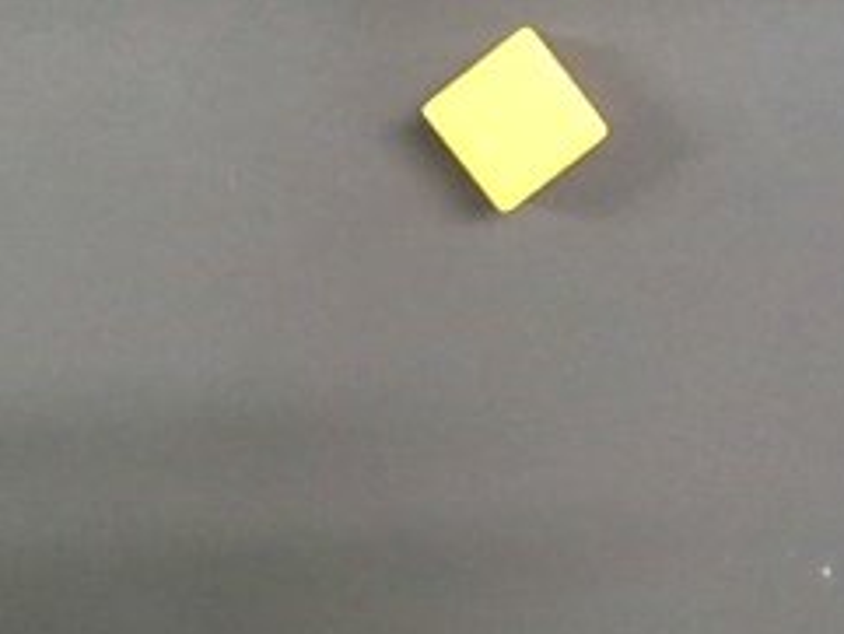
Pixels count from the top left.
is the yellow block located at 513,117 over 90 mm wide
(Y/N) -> N
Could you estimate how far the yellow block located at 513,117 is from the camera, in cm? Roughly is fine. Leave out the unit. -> 50
